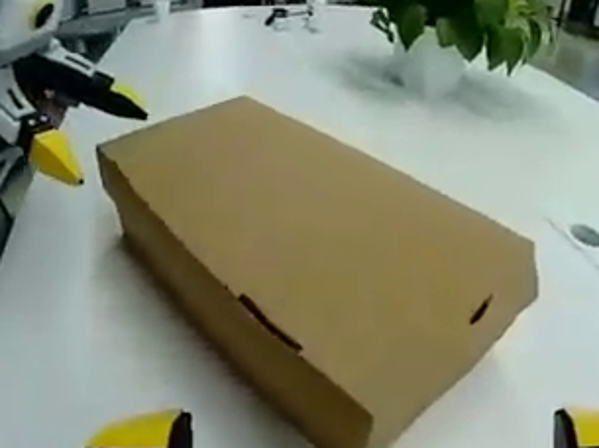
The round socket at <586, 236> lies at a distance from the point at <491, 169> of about 15.3 cm.
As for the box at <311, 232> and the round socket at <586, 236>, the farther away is the round socket.
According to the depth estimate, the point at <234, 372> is 25.3 cm from the camera.
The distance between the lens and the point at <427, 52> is 65.3 cm.
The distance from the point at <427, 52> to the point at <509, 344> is 55.5 cm.
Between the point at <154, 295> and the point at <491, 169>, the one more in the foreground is the point at <154, 295>.
